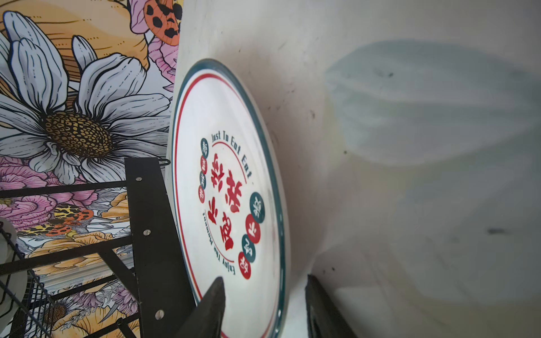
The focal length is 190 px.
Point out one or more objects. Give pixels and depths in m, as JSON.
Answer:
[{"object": "red-lettered plate", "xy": [228, 190], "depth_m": 0.150}]

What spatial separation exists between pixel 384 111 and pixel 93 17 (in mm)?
334

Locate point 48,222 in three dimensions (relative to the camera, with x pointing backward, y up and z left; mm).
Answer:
(-455, -97, 521)

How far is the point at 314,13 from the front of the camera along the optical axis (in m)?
0.081

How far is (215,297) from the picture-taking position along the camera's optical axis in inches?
3.04

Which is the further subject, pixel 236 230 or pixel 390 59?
pixel 236 230

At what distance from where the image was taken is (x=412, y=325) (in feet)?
0.203

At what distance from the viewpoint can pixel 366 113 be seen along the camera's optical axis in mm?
68

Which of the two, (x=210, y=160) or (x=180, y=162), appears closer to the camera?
(x=210, y=160)

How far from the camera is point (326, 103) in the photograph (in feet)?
0.263

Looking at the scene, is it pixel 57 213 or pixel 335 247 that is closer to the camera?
pixel 335 247

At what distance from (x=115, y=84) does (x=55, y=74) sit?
0.062 metres

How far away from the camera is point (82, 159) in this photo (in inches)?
14.25

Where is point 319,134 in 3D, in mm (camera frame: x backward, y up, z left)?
(-85, 19, -24)

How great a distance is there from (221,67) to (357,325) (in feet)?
0.424

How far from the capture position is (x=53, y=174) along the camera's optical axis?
360mm

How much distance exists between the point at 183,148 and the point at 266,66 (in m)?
0.138

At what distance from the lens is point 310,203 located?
0.092m
